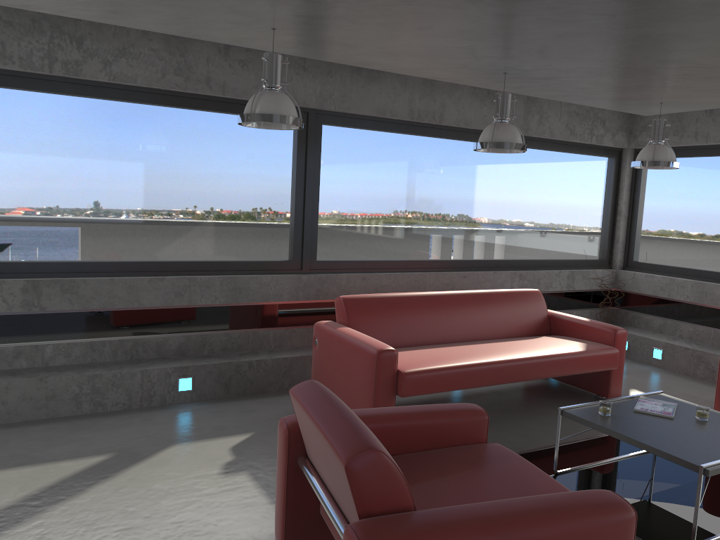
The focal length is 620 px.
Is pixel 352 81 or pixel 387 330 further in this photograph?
pixel 352 81

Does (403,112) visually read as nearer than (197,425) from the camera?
No

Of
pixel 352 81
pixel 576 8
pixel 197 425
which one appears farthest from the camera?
pixel 352 81

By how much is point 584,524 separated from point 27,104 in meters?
4.55

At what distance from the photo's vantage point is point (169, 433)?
4.31 meters

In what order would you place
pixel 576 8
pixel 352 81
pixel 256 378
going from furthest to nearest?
1. pixel 352 81
2. pixel 256 378
3. pixel 576 8

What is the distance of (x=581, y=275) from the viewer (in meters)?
7.47

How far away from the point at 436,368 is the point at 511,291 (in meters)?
1.84

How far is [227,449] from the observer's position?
4.09 metres

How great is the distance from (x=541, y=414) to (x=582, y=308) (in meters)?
2.82

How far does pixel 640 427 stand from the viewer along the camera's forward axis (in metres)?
3.68

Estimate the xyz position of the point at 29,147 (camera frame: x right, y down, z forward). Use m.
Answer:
(-2.45, -0.91, 4.62)

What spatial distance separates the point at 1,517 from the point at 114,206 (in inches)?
99.8

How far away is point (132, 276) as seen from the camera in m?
5.01

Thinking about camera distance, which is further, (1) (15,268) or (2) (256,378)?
(2) (256,378)

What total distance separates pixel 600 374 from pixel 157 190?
4.14m

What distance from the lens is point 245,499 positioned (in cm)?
343

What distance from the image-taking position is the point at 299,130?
5586 mm

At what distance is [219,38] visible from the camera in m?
3.95

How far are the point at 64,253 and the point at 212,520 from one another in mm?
2642

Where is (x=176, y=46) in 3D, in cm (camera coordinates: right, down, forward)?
(-144, -176, 489)

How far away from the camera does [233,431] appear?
441cm

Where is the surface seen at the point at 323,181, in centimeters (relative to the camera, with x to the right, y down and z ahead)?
(-34, -83, 582)
